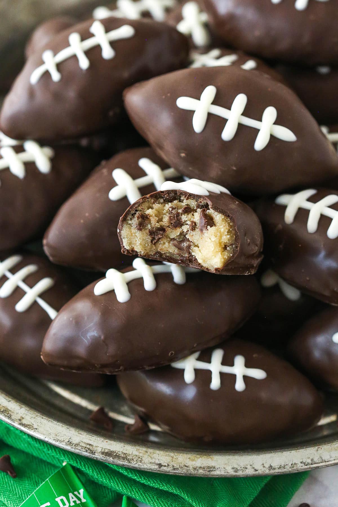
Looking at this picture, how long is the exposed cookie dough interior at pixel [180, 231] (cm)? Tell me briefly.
Tip to tip, the exposed cookie dough interior at pixel [180, 231] measures about 2.9 cm.
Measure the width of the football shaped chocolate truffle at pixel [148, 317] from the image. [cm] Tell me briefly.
The width of the football shaped chocolate truffle at pixel [148, 317] is 2.9 cm.
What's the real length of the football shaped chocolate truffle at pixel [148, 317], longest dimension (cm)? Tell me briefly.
Taking its longest dimension, the football shaped chocolate truffle at pixel [148, 317] measures about 6.0 cm.
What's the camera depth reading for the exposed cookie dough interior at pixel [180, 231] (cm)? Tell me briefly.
The exposed cookie dough interior at pixel [180, 231] is at a depth of 19.3 cm.
